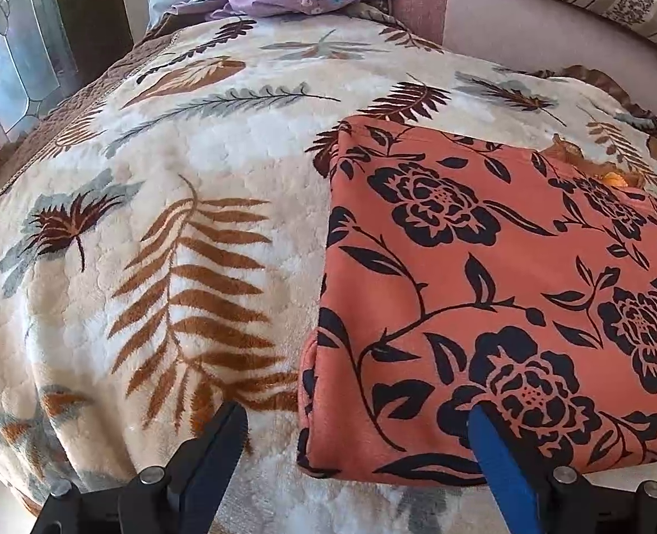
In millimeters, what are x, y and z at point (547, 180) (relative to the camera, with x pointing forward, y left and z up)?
(220, -165, 72)

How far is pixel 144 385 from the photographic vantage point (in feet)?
0.47

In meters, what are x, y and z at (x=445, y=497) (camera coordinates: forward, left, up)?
(0.116, -0.049, -0.097)

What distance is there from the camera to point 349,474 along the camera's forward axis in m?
0.11

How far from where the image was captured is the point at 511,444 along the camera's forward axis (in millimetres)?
74

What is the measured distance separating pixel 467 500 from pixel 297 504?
7.5 centimetres

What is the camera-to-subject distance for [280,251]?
7.77 inches

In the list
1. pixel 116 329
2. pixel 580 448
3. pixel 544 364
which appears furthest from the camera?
pixel 116 329

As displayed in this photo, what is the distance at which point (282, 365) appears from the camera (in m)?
0.15

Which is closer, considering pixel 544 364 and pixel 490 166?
pixel 544 364

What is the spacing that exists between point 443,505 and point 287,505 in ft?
0.22

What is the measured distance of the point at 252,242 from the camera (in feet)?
0.66

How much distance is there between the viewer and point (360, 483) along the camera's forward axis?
12.2 centimetres

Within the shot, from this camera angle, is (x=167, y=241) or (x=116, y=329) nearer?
(x=116, y=329)

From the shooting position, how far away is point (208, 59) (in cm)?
41.5

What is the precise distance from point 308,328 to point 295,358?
0.02 m

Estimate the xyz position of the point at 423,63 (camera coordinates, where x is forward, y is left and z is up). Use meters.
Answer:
(0.405, -0.123, 0.288)

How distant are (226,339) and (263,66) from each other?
1.216 ft

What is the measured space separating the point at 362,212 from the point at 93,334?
16.4 cm

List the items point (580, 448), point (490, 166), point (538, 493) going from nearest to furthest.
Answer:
point (538, 493)
point (580, 448)
point (490, 166)

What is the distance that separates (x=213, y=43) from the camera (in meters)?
0.47

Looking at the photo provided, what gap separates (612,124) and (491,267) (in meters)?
0.46

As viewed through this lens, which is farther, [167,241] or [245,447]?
[167,241]
